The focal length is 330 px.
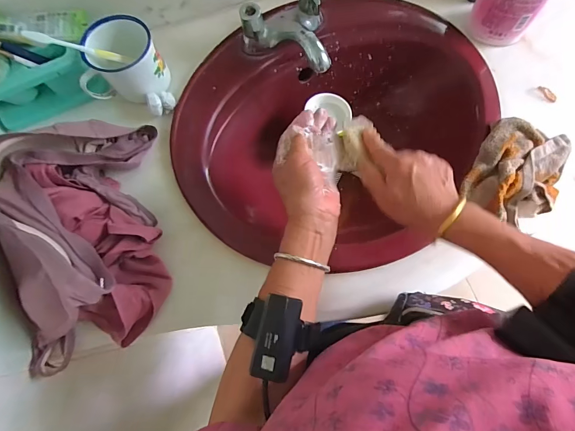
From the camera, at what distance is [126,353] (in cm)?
59.6

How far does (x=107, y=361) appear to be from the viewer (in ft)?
1.847

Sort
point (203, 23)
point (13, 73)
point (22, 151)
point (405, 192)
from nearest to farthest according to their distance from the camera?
point (405, 192)
point (22, 151)
point (13, 73)
point (203, 23)

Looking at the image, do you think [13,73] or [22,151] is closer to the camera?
[22,151]

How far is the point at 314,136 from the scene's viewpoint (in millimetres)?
410

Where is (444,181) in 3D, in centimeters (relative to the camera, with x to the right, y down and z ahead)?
(17.2, -3.8, 35.0)

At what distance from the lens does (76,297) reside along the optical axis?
385 millimetres

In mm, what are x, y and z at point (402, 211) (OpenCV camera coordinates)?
(123, -5, 347)

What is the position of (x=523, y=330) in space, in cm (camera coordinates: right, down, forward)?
(19.9, 9.7, 27.0)

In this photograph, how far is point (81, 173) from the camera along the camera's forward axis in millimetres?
497

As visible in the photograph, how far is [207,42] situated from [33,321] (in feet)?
1.666

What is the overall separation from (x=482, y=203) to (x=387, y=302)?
0.631ft

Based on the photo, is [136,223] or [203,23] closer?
[136,223]

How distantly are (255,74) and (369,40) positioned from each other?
205 millimetres

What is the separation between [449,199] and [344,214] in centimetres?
28.5

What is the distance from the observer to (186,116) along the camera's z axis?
525mm

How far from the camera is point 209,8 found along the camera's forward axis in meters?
0.581

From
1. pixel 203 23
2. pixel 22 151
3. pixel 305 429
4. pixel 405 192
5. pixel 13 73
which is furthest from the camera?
pixel 203 23

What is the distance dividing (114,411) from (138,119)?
48.6 cm

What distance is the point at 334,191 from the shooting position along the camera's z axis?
374mm

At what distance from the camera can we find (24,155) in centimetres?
45.5

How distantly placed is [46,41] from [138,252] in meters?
0.301
